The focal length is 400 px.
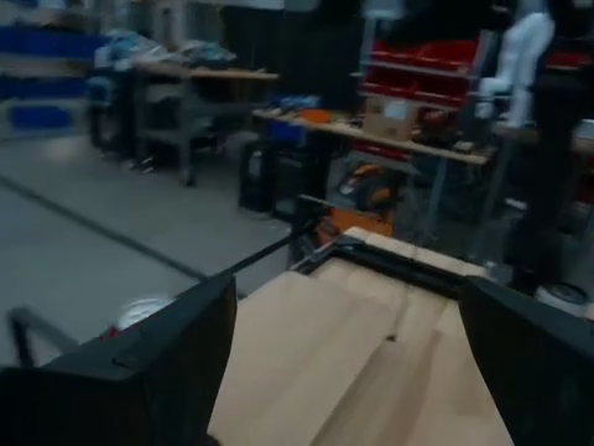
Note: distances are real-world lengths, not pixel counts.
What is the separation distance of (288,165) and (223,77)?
1.191 meters

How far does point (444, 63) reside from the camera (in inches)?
128.19

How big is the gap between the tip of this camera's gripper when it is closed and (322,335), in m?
0.434

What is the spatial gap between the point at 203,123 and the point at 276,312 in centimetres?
367.2

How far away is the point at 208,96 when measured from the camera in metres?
3.921

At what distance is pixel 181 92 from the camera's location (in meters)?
3.688

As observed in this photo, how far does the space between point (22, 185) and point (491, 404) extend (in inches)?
151.27

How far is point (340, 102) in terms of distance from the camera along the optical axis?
377.8 centimetres

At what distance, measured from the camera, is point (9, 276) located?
215.8cm

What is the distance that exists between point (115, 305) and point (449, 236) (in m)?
2.387

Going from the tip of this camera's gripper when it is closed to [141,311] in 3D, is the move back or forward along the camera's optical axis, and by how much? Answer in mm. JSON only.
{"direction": "forward", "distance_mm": 226}

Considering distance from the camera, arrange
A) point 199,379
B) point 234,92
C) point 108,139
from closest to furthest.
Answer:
point 199,379 → point 234,92 → point 108,139

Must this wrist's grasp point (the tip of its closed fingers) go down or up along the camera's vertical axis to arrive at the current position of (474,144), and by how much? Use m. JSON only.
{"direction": "up", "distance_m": 0.551}

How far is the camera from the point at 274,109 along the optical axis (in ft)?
11.299

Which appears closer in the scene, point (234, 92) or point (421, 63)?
point (421, 63)

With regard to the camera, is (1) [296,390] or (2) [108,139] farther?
(2) [108,139]

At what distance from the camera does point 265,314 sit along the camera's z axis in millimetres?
555

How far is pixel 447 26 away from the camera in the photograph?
28.4 cm

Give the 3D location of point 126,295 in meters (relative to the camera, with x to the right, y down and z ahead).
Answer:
(-0.879, 0.376, 2.119)

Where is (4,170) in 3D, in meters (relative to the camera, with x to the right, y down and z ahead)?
(-2.549, -0.458, 3.616)

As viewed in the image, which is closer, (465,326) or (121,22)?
(465,326)

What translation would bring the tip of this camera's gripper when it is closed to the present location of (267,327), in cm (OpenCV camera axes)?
(-5.4, 11.7, 41.7)

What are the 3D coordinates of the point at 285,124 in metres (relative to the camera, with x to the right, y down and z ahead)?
(-0.093, -0.813, 3.333)

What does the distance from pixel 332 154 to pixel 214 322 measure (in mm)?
3309

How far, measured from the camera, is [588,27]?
18.12 inches

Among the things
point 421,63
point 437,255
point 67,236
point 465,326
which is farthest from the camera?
point 421,63

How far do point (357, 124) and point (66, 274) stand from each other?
2.174 m
